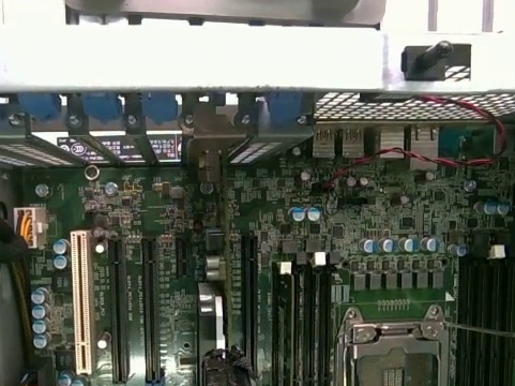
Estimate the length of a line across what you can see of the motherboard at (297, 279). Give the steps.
True span ≈ 28.7 cm
Edge pixels: (30, 266), (478, 288)
Apparent span = √((478 - 30)² + (288 - 266)²) = 449 px
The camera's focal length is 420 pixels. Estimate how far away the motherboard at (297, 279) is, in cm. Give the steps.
Depth = focal length × true span / apparent span = 420 × 28.7 / 449 = 26.8 cm
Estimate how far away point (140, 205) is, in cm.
26.0
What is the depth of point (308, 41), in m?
0.110
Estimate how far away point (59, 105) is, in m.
0.141
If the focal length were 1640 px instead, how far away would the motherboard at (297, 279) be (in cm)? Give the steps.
Depth = focal length × true span / apparent span = 1640 × 28.7 / 449 = 104.8 cm
